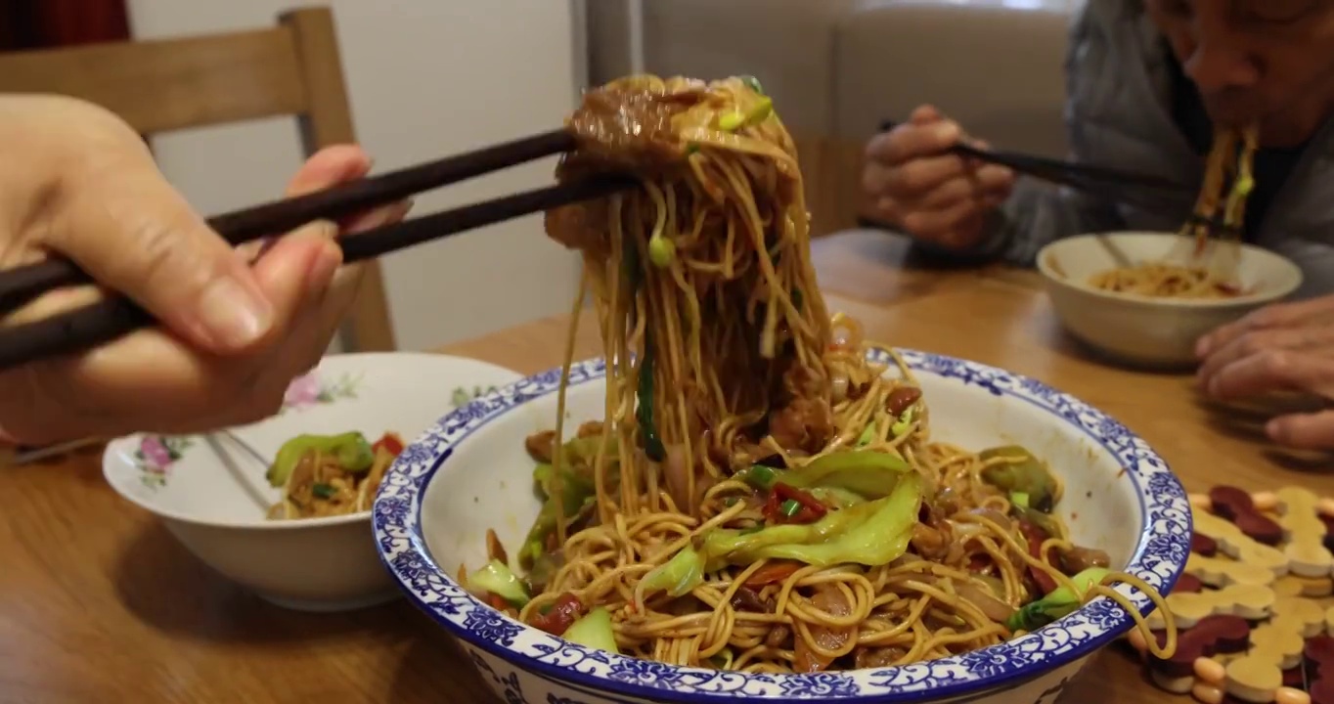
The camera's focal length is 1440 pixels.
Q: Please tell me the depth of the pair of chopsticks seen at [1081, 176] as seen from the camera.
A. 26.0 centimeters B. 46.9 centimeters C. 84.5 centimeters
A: C.
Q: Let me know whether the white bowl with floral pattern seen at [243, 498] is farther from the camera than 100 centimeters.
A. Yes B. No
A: B.
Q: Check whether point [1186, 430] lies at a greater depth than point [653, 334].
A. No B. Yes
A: B.
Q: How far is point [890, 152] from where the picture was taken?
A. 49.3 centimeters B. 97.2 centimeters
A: B.
